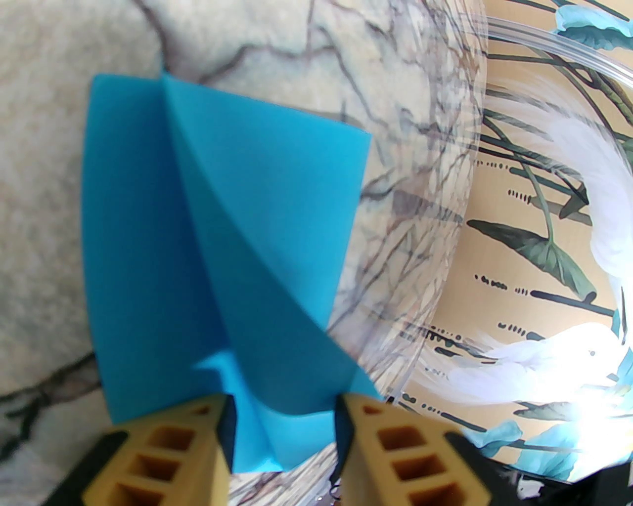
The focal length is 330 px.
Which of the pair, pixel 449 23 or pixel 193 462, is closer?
pixel 193 462

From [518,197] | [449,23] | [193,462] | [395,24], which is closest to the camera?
[193,462]

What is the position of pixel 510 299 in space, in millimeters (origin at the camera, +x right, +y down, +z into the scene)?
(470, 118, 563)

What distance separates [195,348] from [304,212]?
49 millimetres

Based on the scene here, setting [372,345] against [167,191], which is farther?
[372,345]

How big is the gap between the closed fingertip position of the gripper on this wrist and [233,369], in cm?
1.3

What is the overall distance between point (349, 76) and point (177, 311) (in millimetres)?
88

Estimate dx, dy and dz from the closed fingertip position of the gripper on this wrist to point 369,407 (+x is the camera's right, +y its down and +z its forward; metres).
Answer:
(0.027, -0.002, -0.014)

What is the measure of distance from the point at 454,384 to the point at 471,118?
1.993ft

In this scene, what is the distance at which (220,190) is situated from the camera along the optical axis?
0.069 meters

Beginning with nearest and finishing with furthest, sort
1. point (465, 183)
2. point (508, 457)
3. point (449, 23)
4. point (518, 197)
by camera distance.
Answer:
point (449, 23)
point (465, 183)
point (518, 197)
point (508, 457)

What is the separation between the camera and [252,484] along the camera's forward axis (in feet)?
0.485

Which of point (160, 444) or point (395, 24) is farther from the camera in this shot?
point (395, 24)

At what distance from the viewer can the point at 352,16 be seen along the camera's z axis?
0.088m

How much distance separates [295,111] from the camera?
80 millimetres

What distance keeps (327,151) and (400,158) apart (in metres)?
0.079

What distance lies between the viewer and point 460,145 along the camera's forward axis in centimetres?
31.8

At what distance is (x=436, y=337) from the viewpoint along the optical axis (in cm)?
67.5

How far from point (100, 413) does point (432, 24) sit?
24.2cm

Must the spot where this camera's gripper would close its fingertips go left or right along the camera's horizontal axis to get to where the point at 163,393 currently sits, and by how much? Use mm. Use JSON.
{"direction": "left", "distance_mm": 26}

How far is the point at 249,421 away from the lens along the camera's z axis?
0.110 m

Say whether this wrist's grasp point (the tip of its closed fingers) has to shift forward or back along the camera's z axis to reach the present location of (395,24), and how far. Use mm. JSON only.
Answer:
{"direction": "forward", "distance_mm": 22}

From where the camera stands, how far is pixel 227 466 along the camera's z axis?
3.05 inches

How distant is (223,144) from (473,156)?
51.9 centimetres

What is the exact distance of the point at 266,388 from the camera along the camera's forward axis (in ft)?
0.285

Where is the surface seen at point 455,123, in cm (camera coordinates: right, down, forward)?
(15.8, -11.3, 26.4)

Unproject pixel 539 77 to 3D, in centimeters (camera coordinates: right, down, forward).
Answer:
(51.2, -33.7, 43.5)
